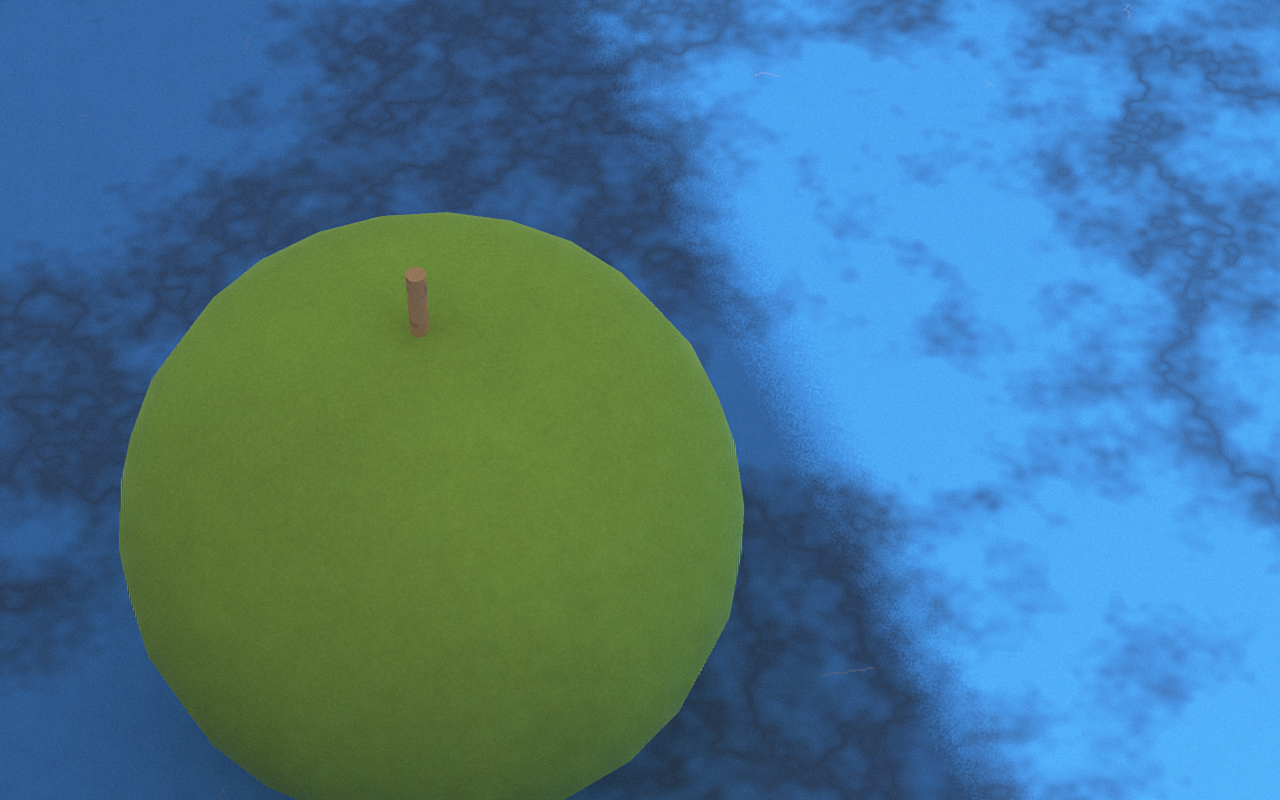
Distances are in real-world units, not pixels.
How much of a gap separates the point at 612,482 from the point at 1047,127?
0.537 feet

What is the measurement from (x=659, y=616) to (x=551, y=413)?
0.030m

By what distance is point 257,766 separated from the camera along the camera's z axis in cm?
38.5

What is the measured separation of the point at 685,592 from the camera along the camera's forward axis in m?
0.379

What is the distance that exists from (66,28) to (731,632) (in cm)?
17.1

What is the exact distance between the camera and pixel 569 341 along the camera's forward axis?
37.6cm

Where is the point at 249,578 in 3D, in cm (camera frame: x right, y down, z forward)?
(-4.8, 2.2, 36.6)

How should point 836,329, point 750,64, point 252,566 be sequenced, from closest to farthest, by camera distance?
point 252,566 < point 836,329 < point 750,64

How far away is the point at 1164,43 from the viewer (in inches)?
20.43

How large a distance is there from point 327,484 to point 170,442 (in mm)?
26

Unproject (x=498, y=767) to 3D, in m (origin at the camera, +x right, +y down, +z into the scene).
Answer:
(-0.018, 0.046, 0.375)

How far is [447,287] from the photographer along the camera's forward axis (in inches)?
14.88

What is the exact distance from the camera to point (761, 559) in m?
0.446

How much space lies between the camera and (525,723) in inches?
14.63

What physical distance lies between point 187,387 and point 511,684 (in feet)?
0.187

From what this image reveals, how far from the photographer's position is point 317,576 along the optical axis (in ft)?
1.191

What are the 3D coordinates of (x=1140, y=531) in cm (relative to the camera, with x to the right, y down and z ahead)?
(7.5, 2.0, 45.0)

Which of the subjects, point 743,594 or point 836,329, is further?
point 836,329

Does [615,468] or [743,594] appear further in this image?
[743,594]

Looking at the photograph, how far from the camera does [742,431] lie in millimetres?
462

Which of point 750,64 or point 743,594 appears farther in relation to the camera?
point 750,64

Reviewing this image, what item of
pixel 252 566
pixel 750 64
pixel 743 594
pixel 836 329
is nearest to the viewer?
pixel 252 566

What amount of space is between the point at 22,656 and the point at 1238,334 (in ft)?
0.640
